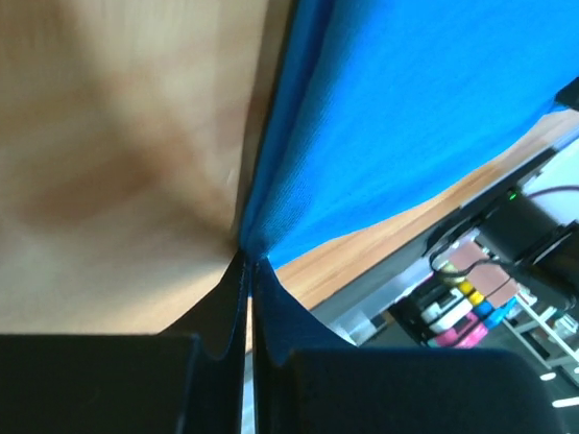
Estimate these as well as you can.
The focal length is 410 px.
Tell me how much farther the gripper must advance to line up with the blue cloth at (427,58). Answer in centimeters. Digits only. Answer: 1.6
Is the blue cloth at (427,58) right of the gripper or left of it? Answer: right
